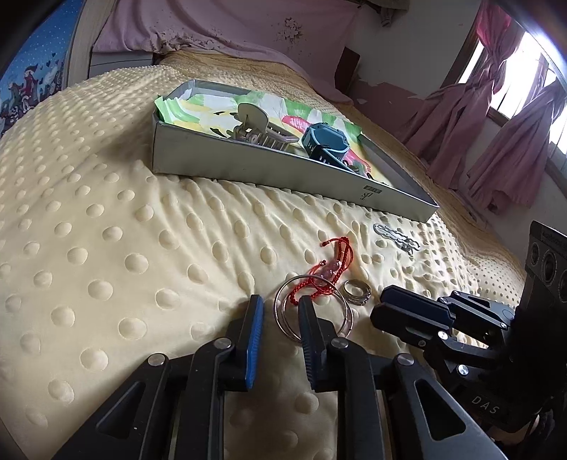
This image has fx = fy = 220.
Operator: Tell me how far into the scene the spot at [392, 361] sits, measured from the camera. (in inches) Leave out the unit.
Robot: 2.4
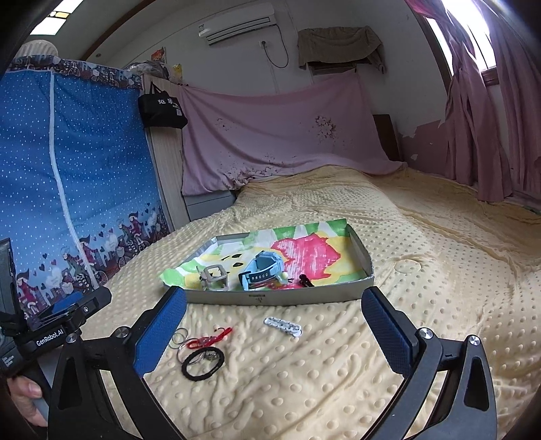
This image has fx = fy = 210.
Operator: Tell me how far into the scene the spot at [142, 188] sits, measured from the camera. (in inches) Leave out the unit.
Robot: 42.8
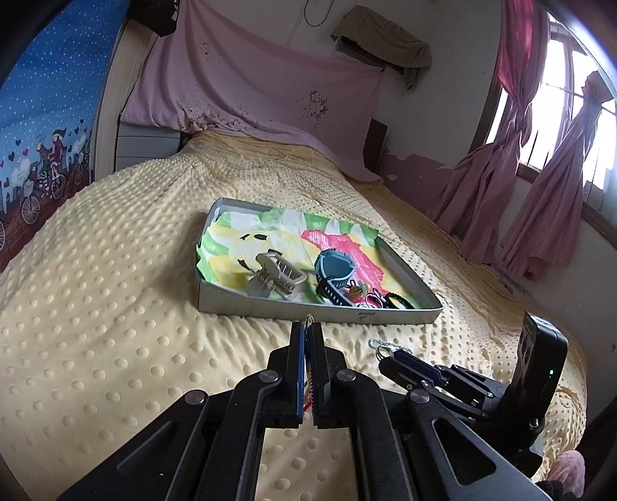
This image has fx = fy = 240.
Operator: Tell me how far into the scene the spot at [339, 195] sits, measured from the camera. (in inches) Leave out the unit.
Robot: 32.6
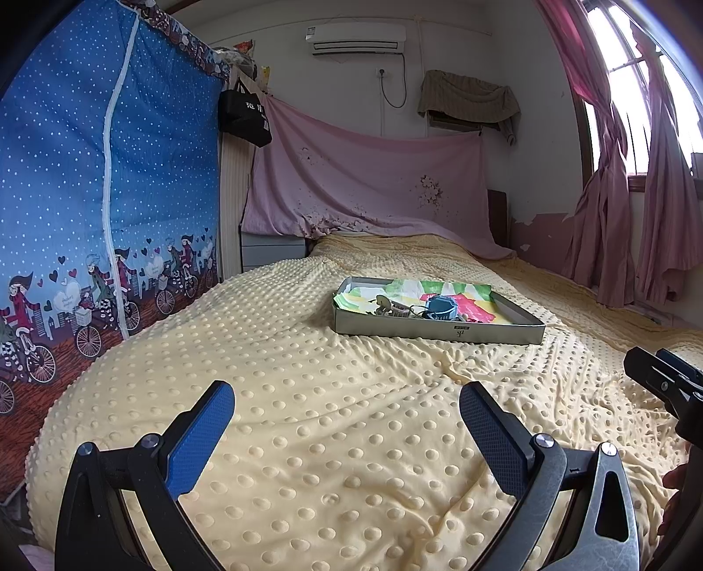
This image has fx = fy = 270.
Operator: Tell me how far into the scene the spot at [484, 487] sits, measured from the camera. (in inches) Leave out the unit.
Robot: 5.7
